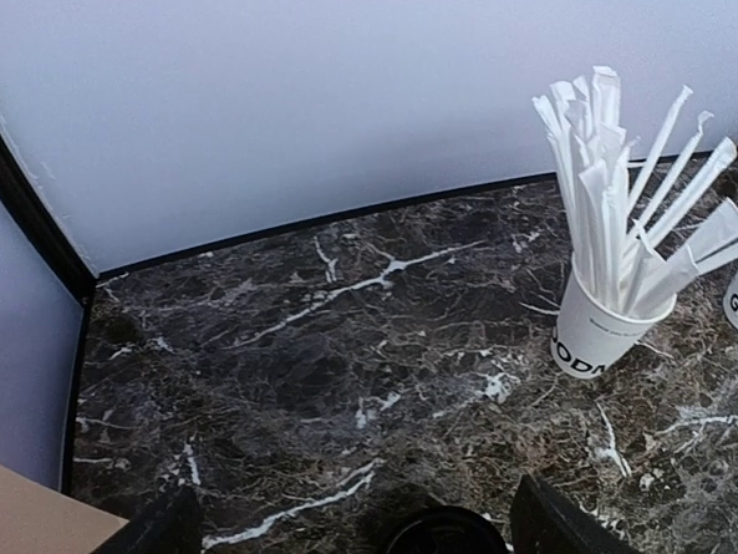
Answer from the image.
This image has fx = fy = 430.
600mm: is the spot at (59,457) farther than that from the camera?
No

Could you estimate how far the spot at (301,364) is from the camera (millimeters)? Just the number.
373

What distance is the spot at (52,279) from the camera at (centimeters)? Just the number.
44.9

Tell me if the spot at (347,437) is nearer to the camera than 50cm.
Yes

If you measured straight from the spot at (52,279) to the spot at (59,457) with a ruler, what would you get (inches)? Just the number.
9.0

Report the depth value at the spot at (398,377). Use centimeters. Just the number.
35.9

